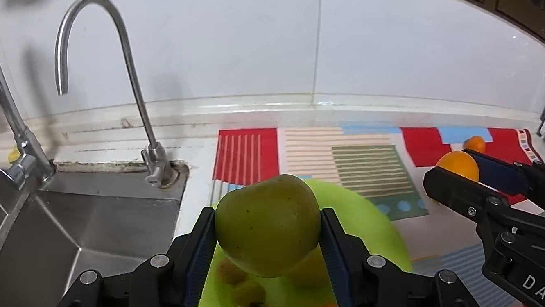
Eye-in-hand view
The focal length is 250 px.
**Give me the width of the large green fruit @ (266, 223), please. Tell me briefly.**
Best guess: 4.6 centimetres.

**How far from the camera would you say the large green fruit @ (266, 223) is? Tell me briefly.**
Around 9.7 centimetres.

